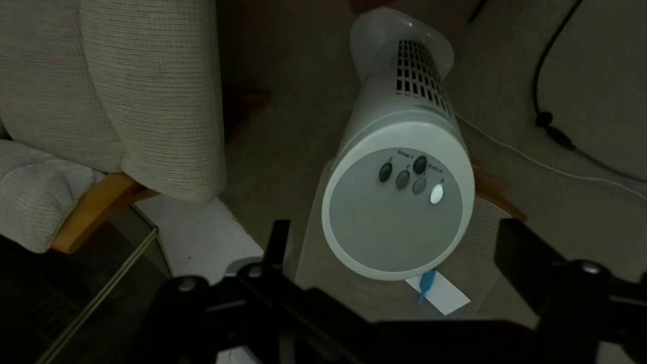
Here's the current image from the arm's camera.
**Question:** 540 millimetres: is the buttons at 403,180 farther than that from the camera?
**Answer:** No

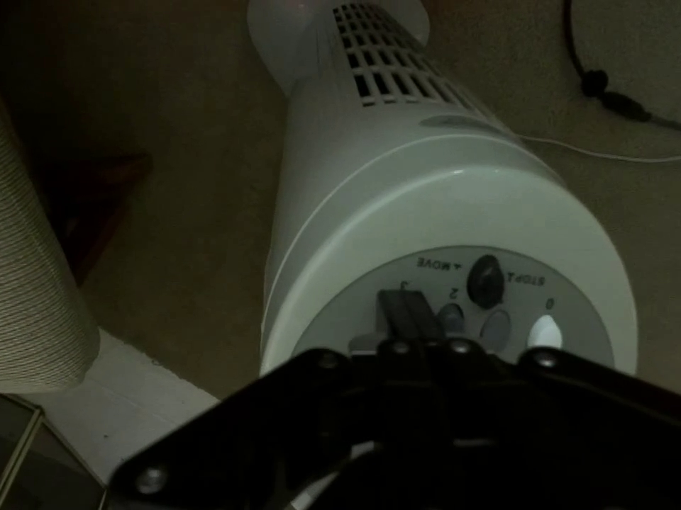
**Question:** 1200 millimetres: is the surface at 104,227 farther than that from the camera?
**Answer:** No

